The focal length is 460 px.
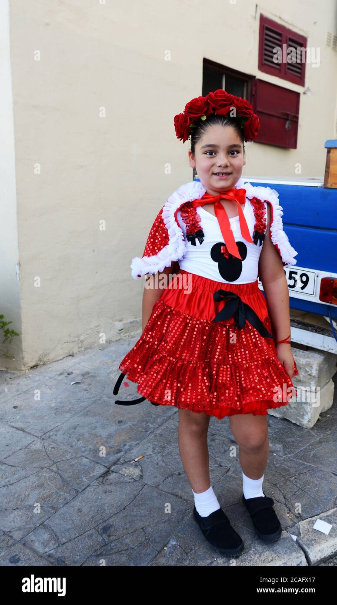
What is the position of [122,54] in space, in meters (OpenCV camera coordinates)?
(-0.36, -1.95, 3.60)

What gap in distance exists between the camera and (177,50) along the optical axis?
4.05 metres

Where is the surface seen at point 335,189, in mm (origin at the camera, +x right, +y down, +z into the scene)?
(876, -592, 2396)

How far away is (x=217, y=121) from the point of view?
167 centimetres

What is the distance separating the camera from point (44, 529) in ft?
6.33

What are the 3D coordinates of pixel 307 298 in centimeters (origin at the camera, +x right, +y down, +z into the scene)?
(78, -2, 257)

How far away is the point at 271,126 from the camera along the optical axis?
5441mm

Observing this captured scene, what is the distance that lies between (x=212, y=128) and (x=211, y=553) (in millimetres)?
1634

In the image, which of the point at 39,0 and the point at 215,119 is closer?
the point at 215,119

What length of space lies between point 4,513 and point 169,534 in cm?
74

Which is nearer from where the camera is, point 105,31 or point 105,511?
point 105,511

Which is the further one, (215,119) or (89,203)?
(89,203)

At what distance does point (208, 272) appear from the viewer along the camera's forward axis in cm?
173

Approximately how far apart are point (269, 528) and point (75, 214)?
2.52 metres

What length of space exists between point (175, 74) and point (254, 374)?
11.0 ft

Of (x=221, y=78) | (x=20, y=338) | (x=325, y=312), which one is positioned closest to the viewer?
(x=325, y=312)

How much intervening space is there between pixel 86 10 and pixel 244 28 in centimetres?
220

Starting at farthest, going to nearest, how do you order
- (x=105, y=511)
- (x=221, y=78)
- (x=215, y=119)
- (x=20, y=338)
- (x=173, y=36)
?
(x=221, y=78)
(x=173, y=36)
(x=20, y=338)
(x=105, y=511)
(x=215, y=119)

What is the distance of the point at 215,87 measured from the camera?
4.85 meters

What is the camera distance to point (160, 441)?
257 centimetres

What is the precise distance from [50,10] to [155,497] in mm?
3118

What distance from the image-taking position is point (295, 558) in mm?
1820

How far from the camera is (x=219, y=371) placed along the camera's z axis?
5.42 feet
